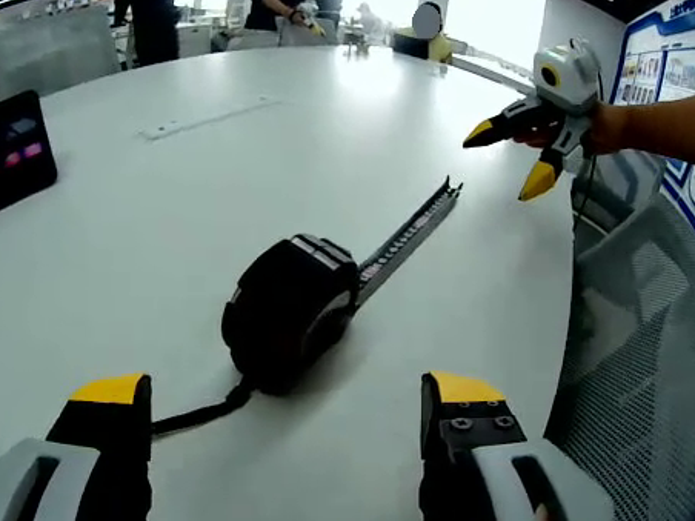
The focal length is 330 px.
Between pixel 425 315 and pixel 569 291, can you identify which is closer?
pixel 425 315

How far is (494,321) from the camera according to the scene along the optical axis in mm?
277

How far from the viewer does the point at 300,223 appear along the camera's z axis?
32.7cm

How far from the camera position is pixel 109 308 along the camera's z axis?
0.683 ft

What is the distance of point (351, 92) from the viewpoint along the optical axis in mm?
744

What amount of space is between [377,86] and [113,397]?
96.1 cm

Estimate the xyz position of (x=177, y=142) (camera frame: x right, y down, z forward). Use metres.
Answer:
(-0.251, -0.176, 0.417)

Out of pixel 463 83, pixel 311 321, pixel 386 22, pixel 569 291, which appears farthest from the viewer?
pixel 386 22

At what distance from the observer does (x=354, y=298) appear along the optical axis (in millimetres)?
203

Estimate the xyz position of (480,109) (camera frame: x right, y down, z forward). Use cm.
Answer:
(43.9, -45.8, 89.6)

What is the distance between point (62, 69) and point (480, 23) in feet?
16.599

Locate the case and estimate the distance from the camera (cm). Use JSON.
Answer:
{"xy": [288, 309], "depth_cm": 15.2}

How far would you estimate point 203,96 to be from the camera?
58.9 centimetres

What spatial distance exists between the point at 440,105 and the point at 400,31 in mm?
1331

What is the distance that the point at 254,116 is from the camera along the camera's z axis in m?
0.530

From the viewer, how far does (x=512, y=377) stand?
238 mm

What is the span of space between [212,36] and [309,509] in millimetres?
3713

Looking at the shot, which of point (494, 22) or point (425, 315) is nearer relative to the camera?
point (425, 315)
